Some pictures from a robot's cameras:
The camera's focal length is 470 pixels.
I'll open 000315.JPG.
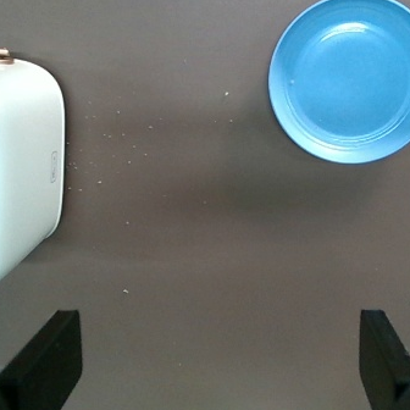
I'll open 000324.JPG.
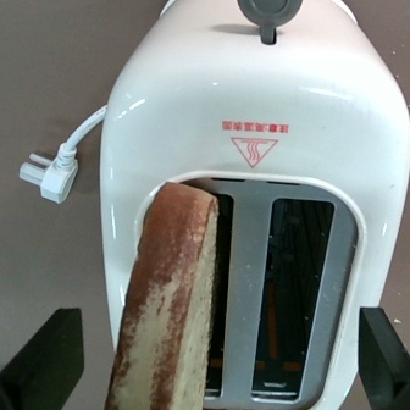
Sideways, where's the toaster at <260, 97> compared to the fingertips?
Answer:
right: 13mm
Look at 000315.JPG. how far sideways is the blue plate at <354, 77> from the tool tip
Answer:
right: 132mm
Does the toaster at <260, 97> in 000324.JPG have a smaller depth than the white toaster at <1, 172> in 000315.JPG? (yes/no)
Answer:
yes
